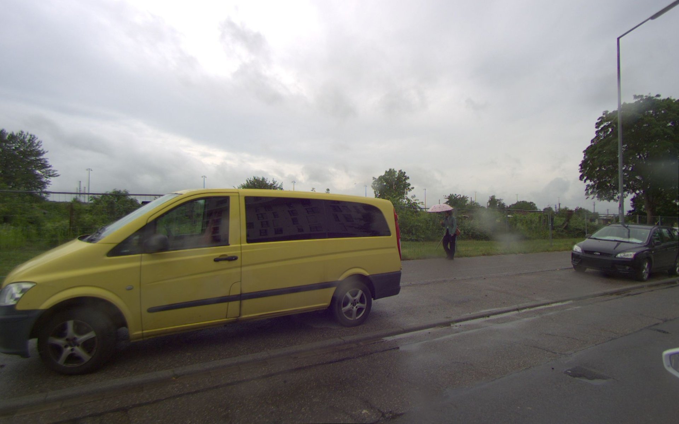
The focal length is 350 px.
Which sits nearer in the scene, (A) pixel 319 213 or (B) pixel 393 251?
(A) pixel 319 213

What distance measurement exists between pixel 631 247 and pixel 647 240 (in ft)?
3.83

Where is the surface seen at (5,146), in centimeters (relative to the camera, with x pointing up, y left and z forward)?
(971, 4965, 5129)

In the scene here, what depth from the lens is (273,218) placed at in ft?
14.6

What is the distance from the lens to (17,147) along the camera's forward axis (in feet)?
169

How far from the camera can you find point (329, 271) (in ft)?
15.7

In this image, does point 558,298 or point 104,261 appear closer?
point 104,261

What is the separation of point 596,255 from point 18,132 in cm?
6920

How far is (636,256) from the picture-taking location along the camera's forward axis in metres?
9.61

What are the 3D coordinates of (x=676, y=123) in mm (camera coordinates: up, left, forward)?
(9963, -37928, 39531)

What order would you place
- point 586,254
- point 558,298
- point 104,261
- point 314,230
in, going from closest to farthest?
point 104,261 → point 314,230 → point 558,298 → point 586,254

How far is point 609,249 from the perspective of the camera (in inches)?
384

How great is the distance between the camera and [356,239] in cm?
506

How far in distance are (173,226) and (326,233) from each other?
74.9 inches

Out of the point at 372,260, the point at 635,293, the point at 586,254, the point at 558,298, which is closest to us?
the point at 372,260

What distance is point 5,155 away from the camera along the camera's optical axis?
162 feet

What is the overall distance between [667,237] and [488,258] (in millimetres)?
5210

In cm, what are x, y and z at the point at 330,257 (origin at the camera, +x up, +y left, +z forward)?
(-57, 16, 481)

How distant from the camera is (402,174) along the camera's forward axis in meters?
79.4

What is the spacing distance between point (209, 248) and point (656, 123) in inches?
1972

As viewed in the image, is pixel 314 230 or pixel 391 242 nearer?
pixel 314 230

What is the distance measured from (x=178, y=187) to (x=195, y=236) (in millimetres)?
586

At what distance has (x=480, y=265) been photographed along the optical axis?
11015 millimetres
